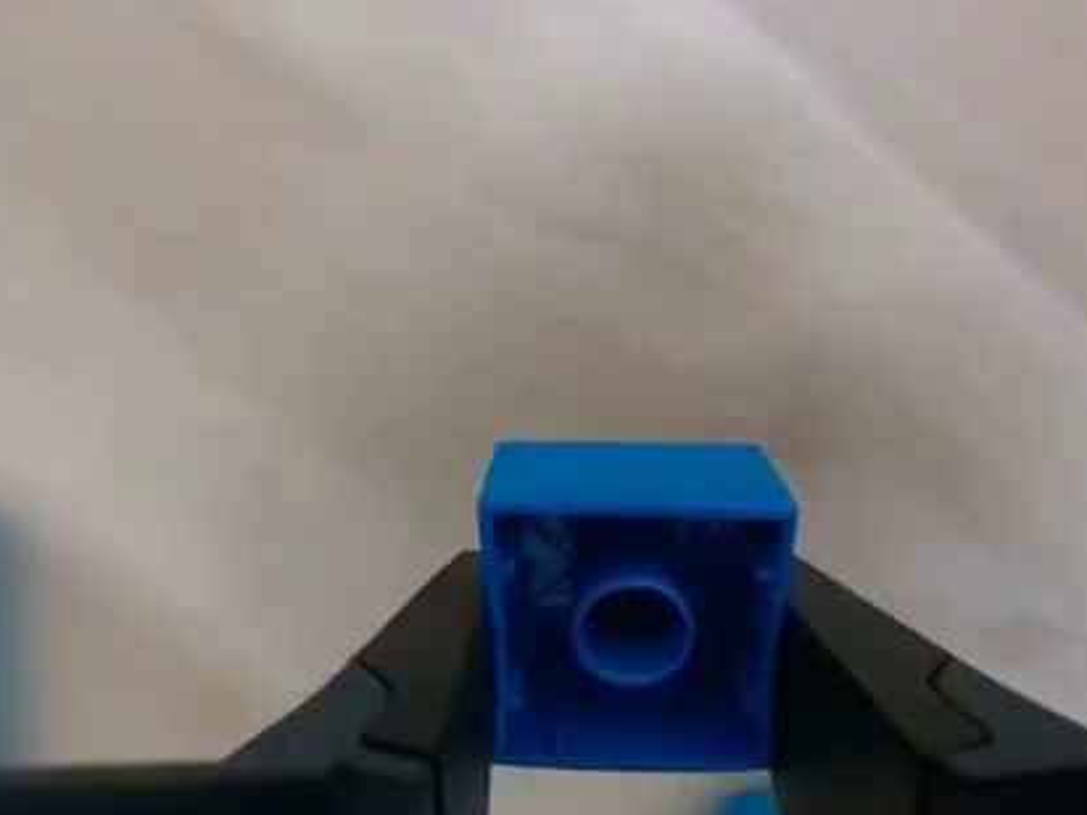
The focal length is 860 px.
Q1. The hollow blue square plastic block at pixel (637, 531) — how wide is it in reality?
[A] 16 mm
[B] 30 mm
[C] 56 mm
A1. [B]

